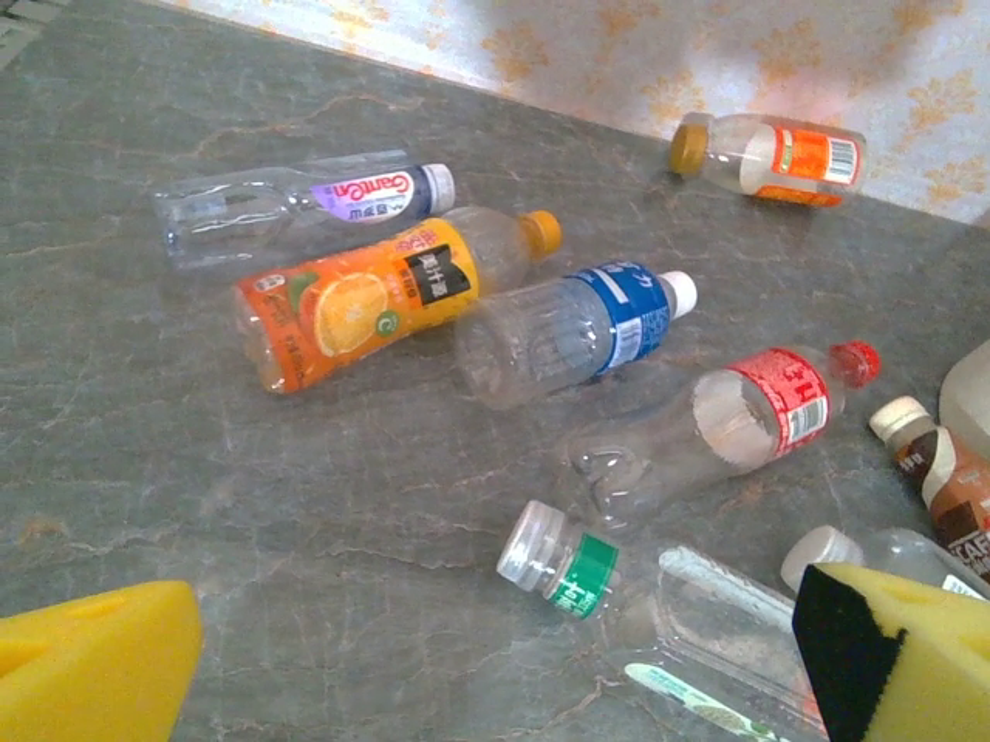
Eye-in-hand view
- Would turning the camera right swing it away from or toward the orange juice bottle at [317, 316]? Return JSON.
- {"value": "away from"}
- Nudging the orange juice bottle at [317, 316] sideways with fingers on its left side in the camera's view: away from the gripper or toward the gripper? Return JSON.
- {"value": "toward the gripper"}
